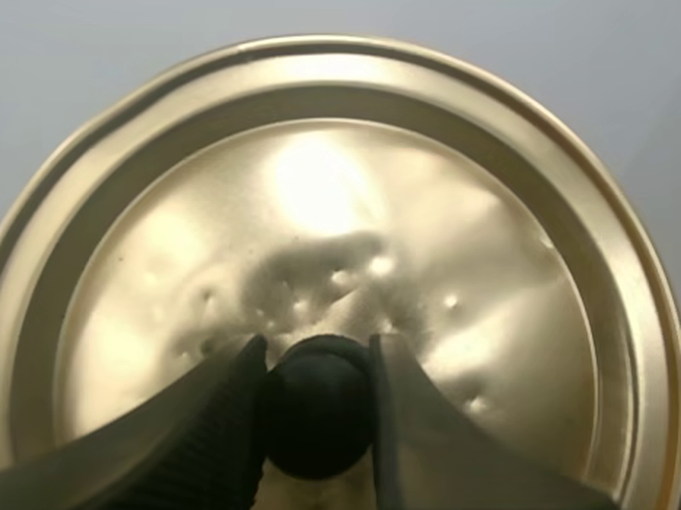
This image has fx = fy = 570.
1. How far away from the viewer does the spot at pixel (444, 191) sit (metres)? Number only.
0.146
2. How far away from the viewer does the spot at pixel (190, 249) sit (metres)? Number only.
0.149
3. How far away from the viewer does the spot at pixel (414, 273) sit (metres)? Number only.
0.146
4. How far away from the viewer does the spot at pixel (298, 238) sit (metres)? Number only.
0.148
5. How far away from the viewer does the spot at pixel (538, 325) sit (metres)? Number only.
0.143
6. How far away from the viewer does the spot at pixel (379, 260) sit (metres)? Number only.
0.147
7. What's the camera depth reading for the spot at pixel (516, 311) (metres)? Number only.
0.144
